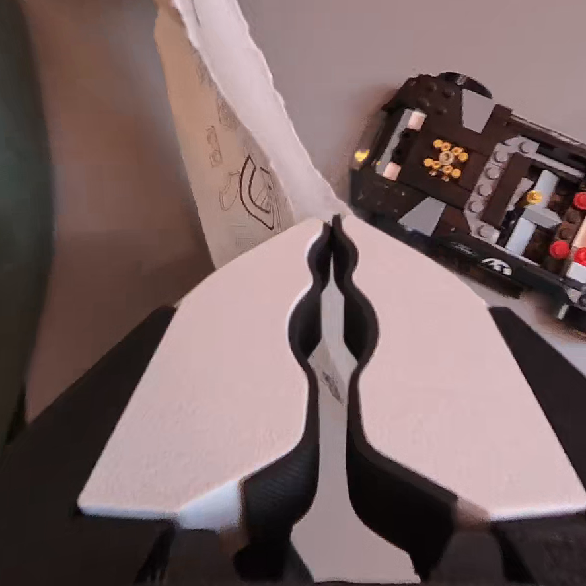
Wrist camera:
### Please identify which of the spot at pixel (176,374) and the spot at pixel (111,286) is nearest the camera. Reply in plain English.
Pretty sure it's the spot at pixel (176,374).

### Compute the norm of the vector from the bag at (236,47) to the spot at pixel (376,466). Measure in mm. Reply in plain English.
My estimate is 121mm.

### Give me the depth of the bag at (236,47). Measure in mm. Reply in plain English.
The bag at (236,47) sits about 145mm away.

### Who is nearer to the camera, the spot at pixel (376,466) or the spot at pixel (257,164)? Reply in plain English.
The spot at pixel (376,466) is nearer the lens.

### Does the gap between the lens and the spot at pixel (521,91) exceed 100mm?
Yes.

